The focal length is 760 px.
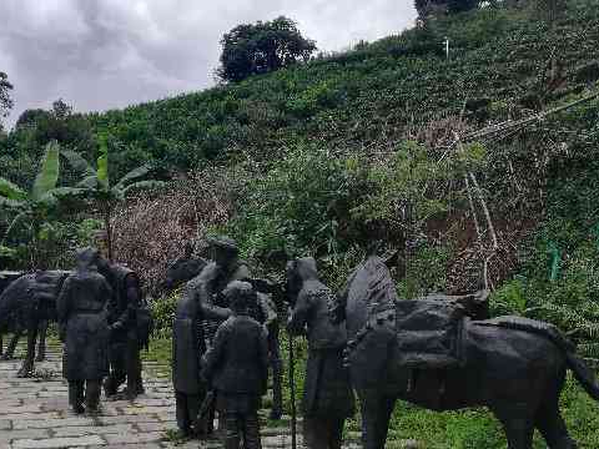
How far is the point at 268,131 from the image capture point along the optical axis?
25854mm

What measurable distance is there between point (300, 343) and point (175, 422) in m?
3.58

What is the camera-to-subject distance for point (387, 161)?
43.5 ft

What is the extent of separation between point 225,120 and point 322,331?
78.4 ft

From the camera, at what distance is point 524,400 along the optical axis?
174 inches

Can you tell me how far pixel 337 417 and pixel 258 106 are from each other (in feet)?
77.8

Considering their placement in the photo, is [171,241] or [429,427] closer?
[429,427]

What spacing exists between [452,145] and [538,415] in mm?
9304

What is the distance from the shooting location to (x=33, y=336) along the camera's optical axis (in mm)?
10350

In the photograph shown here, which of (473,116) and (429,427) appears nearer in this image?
(429,427)

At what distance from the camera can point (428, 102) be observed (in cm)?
2062

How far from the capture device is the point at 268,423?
7.28 metres

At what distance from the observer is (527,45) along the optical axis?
2334cm

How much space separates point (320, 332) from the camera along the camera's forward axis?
530 cm

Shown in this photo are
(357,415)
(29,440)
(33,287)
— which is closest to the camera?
(29,440)

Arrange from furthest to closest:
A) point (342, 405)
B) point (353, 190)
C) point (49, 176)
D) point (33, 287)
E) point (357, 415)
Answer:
1. point (49, 176)
2. point (353, 190)
3. point (33, 287)
4. point (357, 415)
5. point (342, 405)

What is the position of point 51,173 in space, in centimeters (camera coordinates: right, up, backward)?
(-526, 107, -1593)

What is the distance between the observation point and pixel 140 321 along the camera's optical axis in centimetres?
846

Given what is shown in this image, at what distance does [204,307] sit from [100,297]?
1.93 m

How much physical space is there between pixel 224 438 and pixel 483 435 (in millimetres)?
2044

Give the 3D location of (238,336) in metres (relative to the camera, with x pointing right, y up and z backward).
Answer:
(-0.44, -0.82, -5.54)

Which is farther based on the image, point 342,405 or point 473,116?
point 473,116

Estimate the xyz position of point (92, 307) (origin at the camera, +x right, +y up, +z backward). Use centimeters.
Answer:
(-208, -84, -758)
